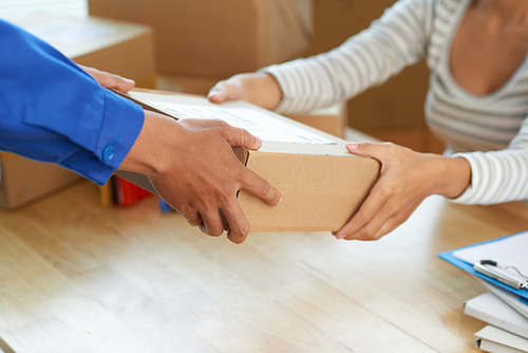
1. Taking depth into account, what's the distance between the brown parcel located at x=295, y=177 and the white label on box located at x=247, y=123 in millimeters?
Approximately 119 mm.
